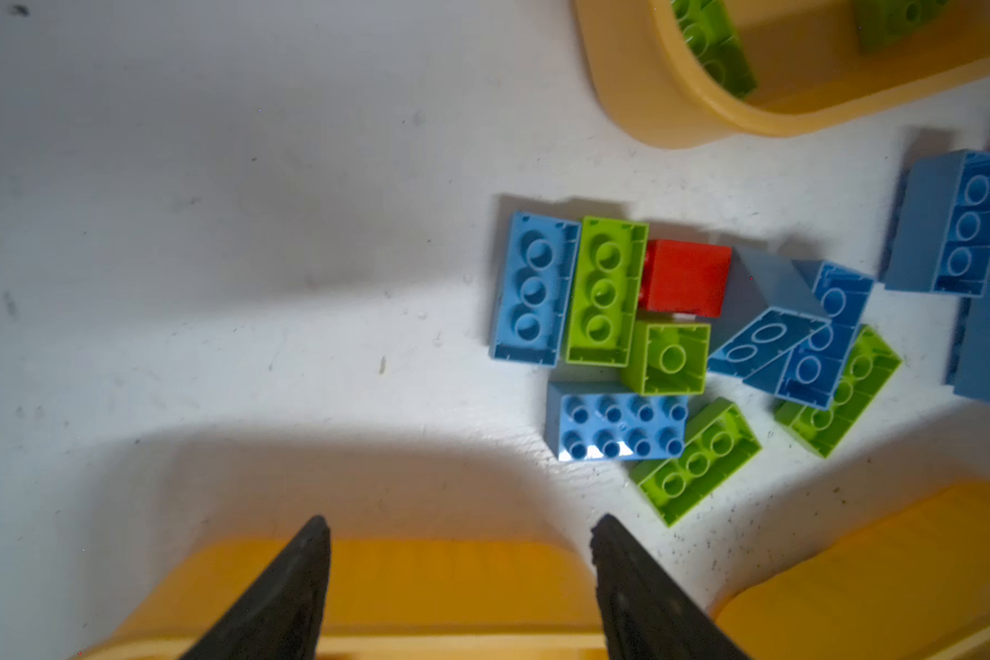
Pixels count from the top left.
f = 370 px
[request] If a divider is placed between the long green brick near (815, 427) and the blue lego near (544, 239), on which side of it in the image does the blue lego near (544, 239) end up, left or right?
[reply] Left.
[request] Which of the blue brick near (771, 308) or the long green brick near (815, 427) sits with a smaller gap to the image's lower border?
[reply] The long green brick.
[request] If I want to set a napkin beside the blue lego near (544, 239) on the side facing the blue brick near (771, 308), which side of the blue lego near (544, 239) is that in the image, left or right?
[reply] Right.
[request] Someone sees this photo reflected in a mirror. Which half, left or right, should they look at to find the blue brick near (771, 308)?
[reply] Left.
